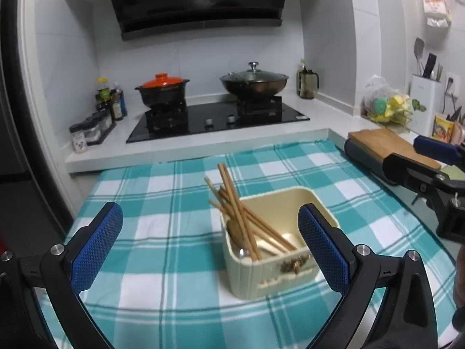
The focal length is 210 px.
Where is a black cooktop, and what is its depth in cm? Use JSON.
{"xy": [177, 120], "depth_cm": 89.7}
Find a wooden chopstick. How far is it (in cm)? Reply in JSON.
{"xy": [249, 241], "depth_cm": 27.9}
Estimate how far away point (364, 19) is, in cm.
62.5
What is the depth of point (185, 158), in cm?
71.0
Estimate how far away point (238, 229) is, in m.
0.285
